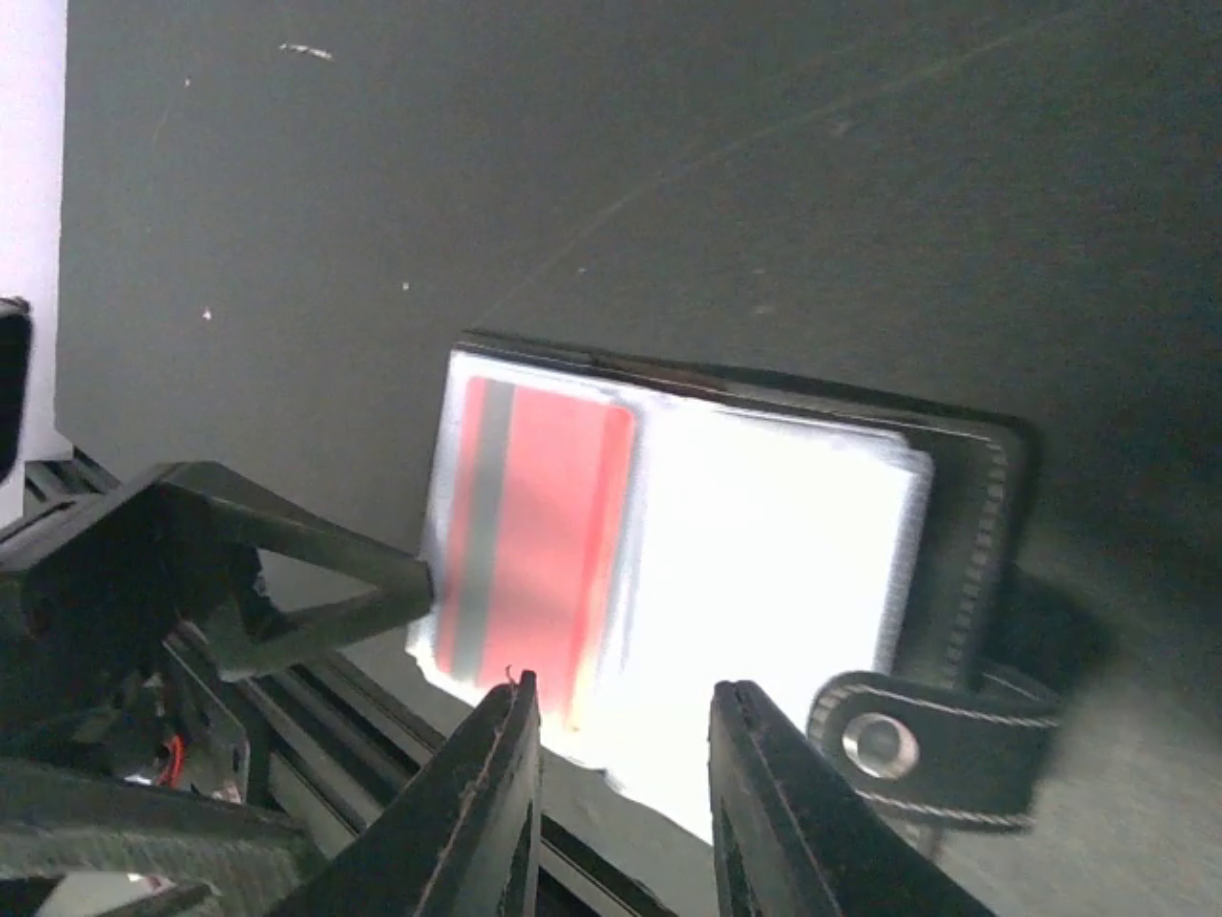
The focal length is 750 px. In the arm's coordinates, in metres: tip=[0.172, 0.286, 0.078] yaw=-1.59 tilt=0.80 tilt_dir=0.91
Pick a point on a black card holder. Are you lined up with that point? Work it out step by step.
Black card holder: pixel (940, 740)
Where the gripper would land, going straight down: (824, 633)
Gap right in the picture ≈ 0.025 m
Gap up in the picture ≈ -0.011 m
Picture right, in the arm's axes = (cos(yaw), sin(yaw)) = (cos(-1.59), sin(-1.59)) = (-0.019, -1.000)
Picture up, in the arm's axes = (-sin(yaw), cos(yaw)) = (1.000, -0.019)
Move = gap right · picture right + gap up · picture up = 0.025 · (-0.019, -1.000) + (-0.011) · (1.000, -0.019) = (-0.011, -0.025) m
Target = tip + move = (0.172, 0.286) + (-0.011, -0.025) = (0.161, 0.261) m
Distance to move = √((-0.011)² + (-0.025)²) = 0.027 m
Lined up (within 0.02 m)? 0.027 ≥ 0.02, so no
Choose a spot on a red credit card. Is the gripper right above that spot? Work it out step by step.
Red credit card: pixel (545, 457)
Where the gripper would land, going straight down: (824, 633)
Gap right in the picture ≈ -0.072 m
Gap up in the picture ≈ 0.033 m
Picture right, in the arm's axes = (cos(yaw), sin(yaw)) = (cos(-1.59), sin(-1.59)) = (-0.019, -1.000)
Picture up, in the arm's axes = (-sin(yaw), cos(yaw)) = (1.000, -0.019)
Move = gap right · picture right + gap up · picture up = -0.072 · (-0.019, -1.000) + 0.033 · (1.000, -0.019) = (0.034, 0.071) m
Target = tip + move = (0.172, 0.286) + (0.034, 0.071) = (0.206, 0.357) m
Distance to move = √(0.034² + 0.071²) = 0.079 m
Lined up (within 0.02 m)? 0.079 ≥ 0.02, so no
